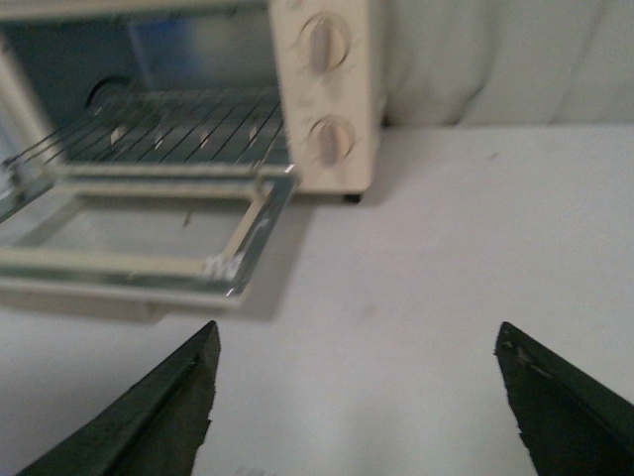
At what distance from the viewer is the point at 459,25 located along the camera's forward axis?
45.4 cm

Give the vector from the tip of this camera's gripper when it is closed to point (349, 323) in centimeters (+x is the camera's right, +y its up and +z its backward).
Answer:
(1.5, -3.5, -18.0)

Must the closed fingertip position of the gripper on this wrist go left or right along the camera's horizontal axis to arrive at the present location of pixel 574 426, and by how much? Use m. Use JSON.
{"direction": "right", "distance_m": 0.040}

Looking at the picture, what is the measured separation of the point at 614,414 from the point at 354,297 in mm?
235

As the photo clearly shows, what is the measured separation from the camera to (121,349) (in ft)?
0.900

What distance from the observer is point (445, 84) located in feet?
1.647

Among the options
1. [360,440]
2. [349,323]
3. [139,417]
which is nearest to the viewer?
[139,417]

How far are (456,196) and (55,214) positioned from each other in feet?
1.421

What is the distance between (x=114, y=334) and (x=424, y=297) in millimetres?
230

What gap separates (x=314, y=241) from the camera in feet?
1.189

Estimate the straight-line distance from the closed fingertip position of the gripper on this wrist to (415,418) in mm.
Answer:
149

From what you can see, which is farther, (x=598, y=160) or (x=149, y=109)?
(x=149, y=109)

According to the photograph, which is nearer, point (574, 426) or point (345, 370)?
point (574, 426)

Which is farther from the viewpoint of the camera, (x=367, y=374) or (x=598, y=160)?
(x=598, y=160)

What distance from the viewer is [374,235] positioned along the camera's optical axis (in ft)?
1.194

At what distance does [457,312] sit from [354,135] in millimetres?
165

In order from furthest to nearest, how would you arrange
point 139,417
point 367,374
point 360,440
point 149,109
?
point 149,109
point 367,374
point 360,440
point 139,417

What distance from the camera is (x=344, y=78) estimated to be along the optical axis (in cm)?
30.5

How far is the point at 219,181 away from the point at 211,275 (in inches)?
5.61

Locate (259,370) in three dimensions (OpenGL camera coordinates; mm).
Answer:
(-37, -82, -254)

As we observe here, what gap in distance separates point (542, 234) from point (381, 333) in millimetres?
188

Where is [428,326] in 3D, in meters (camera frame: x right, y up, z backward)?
(0.077, -0.058, -0.273)

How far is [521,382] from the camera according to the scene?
8.7 cm

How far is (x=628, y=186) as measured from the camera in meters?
0.402

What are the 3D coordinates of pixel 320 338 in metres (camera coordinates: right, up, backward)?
(0.002, -0.066, -0.271)

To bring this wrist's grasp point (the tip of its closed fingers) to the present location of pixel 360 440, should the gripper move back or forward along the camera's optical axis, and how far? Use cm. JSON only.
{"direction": "forward", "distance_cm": 11.2}

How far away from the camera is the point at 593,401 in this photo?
2.77 inches
